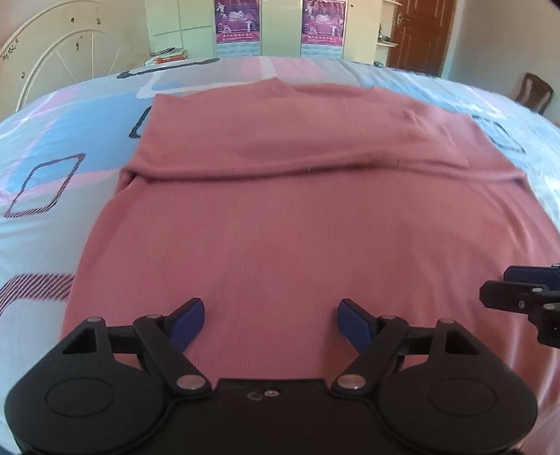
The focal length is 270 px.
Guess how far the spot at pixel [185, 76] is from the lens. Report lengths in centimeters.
45.0 centimeters or so.
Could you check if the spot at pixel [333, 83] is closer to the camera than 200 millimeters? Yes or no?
no
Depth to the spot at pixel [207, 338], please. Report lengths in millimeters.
Somewhere near 141 millimeters.
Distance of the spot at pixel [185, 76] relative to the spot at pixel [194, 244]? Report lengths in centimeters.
42.6 centimeters
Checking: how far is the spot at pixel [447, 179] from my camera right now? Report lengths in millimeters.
Around 252 millimeters.
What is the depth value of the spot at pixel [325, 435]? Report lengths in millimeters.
It's about 42 millimeters away.
